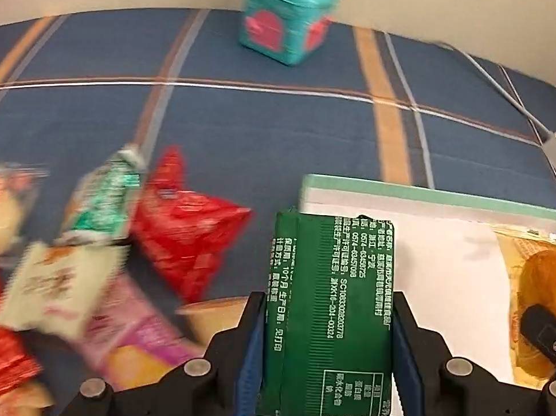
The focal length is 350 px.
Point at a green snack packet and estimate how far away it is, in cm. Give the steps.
Location: (332, 311)
Opposite edges: (266, 317), (390, 328)
Size in pixels = sqrt((390 - 266)**2 + (328 - 317)**2) = 124 px
True size ~ 3.8 cm
Depth = focal length * true size / size in pixels = 350 * 3.8 / 124 = 10.7 cm
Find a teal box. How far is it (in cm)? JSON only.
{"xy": [288, 14], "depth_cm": 28.1}
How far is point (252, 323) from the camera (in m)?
0.10
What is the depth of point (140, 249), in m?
0.21
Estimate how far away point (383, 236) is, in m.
0.11
